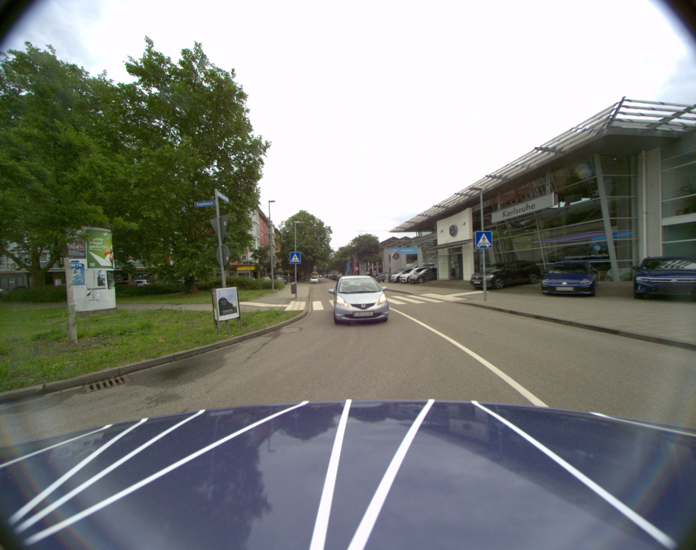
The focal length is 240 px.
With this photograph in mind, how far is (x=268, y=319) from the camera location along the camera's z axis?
8676 mm

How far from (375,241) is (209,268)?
136 feet

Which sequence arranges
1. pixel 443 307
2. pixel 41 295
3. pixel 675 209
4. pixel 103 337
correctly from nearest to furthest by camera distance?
1. pixel 103 337
2. pixel 443 307
3. pixel 675 209
4. pixel 41 295

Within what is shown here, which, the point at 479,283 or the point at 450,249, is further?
the point at 450,249

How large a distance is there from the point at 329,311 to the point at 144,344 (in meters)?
6.85

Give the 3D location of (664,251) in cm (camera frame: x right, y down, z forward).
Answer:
(1550, -128, 1203)

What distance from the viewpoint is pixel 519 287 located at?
15.7 meters

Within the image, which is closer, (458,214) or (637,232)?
(637,232)

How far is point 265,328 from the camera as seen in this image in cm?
758

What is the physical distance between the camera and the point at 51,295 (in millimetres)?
20411

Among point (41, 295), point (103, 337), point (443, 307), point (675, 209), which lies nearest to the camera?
point (103, 337)

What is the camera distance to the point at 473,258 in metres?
20.3

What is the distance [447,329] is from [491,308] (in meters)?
4.02

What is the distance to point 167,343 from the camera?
234 inches

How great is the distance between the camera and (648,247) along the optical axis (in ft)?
40.6

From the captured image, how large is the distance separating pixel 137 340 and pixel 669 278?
54.3ft

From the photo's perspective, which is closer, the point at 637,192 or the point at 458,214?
the point at 637,192

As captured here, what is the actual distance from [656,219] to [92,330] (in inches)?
964

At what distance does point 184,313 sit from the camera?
11212mm

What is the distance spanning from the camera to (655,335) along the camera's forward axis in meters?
5.38

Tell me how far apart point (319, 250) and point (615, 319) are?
49511 mm

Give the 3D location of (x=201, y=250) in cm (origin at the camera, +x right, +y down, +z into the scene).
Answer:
(-1186, -219, 1961)

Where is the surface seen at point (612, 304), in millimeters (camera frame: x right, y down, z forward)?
(9677, 1001, 8992)
